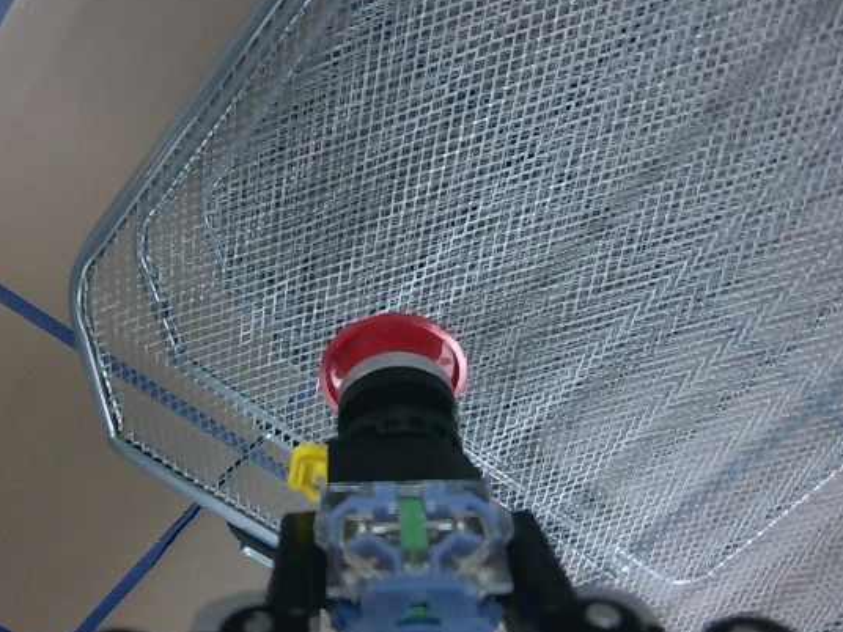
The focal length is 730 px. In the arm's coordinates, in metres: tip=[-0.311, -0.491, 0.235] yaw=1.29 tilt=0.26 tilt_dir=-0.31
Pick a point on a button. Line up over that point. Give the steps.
Button: at (398, 434)
Where the gripper would land: (407, 554)
Gap right in the picture ~ -0.001 m
Gap up in the picture ~ 0.021 m
Picture right, in the arm's axes = (cos(yaw), sin(yaw)) = (cos(1.29), sin(1.29)) = (0.277, 0.961)
Picture up, in the arm's axes = (-sin(yaw), cos(yaw)) = (-0.961, 0.277)
Move = gap right * picture right + gap up * picture up = -0.001 * (0.277, 0.961) + 0.021 * (-0.961, 0.277) = (-0.020, 0.005) m
Goal = tip + move = (-0.311, -0.491) + (-0.020, 0.005) = (-0.331, -0.486) m
Length of the move = sqrt((-0.020)**2 + 0.005**2) = 0.021 m
Lined up before the move (within 0.02 m)? 0.021 >= 0.02, so no
